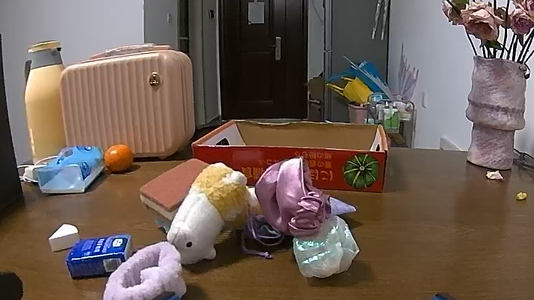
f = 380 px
If the purple satin scrunchie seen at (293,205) slides left in the image, does the sideways gap between it and the blue tissue pack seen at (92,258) get smaller? yes
A point one quarter of the way from the blue tissue pack toward the purple satin scrunchie lies on which side of the blue tissue pack, left or right? right
When a scanner sweeps this picture from top to bottom, does it reach the purple satin scrunchie later than the blue tissue pack? no
